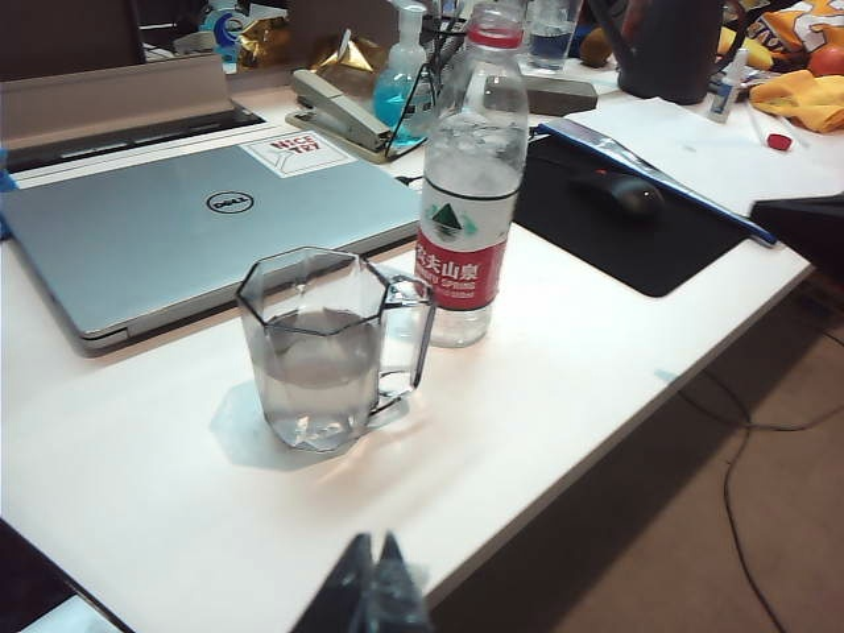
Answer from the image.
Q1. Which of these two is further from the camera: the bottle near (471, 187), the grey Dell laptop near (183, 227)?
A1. The grey Dell laptop is the more distant one.

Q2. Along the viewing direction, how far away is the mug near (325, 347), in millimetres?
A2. About 300 millimetres from the camera.

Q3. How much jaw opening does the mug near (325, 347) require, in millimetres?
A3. Something like 103 millimetres.

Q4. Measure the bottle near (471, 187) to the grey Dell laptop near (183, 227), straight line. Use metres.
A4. Around 0.263 metres.

